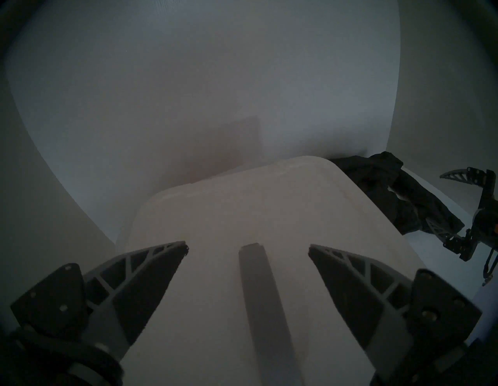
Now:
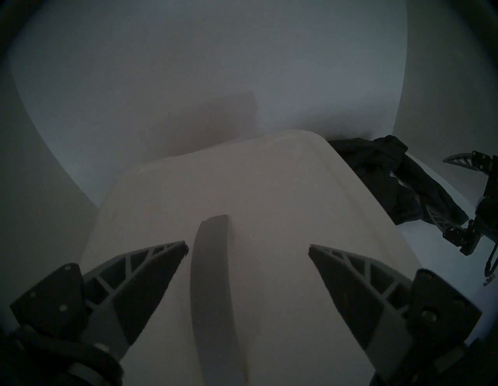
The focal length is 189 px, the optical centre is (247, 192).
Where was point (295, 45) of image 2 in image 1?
[298, 73]
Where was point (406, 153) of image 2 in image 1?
[402, 168]
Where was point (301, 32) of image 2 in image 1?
[302, 60]
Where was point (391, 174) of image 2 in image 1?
[389, 189]
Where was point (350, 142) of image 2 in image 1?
[350, 161]
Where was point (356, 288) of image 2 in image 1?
on the gripper
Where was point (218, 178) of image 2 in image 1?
[242, 205]
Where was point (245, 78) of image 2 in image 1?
[251, 105]
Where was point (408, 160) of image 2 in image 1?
[404, 174]
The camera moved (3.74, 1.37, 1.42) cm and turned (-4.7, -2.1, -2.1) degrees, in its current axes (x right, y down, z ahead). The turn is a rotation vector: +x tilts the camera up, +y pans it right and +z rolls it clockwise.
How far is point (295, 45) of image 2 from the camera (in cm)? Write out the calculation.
In image 1: (298, 73)
Lens distortion: too large to triangulate
Depth ~ 36.5 cm
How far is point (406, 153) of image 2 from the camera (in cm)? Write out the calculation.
In image 1: (402, 168)
Lens distortion: too large to triangulate
Depth ~ 55.6 cm
